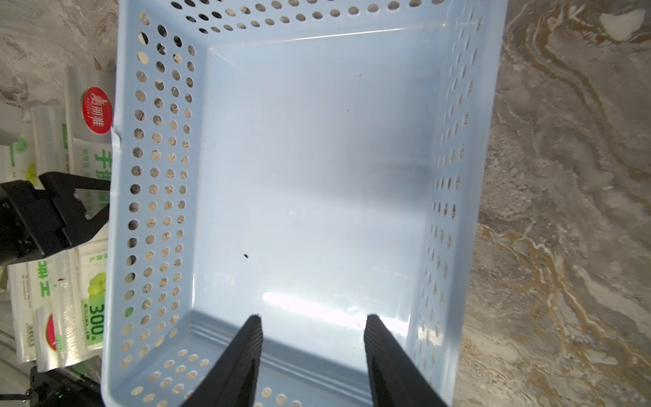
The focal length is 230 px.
Does the end effector need a leftward or rightward shift to align with the basket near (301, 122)?
Options: right | left

left

Robot self-check: advance 20 centimeters in gripper direction; still short of the basket?
Options: No | Yes

No

Give the vertical distance between the gripper's pointing direction and the basket in the hand-mounted camera view.
Options: down: 5 centimeters | up: 5 centimeters

up: 5 centimeters

